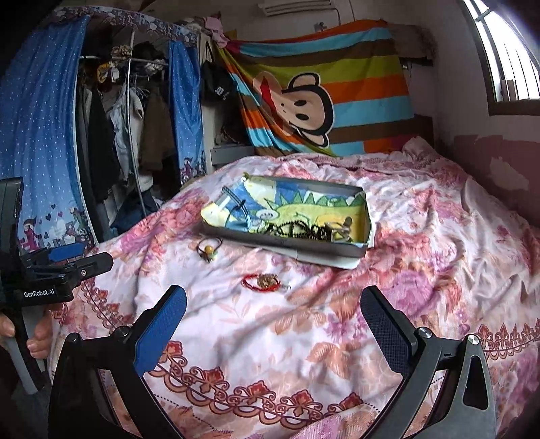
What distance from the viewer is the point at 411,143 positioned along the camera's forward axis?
124.0 cm

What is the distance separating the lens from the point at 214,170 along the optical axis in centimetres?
163.1

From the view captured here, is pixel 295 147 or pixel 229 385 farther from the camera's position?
pixel 295 147

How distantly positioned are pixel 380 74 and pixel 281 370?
6.519 feet

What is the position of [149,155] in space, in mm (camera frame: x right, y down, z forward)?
(-681, -402, 965)

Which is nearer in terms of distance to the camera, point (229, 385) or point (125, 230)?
point (229, 385)

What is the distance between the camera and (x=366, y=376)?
0.509ft

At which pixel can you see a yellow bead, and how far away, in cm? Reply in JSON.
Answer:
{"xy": [209, 248], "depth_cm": 37.3}

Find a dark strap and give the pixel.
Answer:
(238,204)

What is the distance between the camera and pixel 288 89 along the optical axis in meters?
1.430

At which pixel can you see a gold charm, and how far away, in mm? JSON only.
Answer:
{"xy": [265, 282], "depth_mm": 337}

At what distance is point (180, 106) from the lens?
1056 mm

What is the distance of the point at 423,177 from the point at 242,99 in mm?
1315

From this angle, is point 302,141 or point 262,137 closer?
point 262,137

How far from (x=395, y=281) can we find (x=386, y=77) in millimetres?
1810

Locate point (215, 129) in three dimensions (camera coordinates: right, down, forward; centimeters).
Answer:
(-46.8, -82.3, 154.8)

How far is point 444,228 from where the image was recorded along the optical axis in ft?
1.355

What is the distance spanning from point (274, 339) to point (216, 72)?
5.575ft

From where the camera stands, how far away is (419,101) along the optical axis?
1.238 m

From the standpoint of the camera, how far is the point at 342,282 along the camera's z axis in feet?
0.940

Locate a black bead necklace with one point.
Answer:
(297, 231)
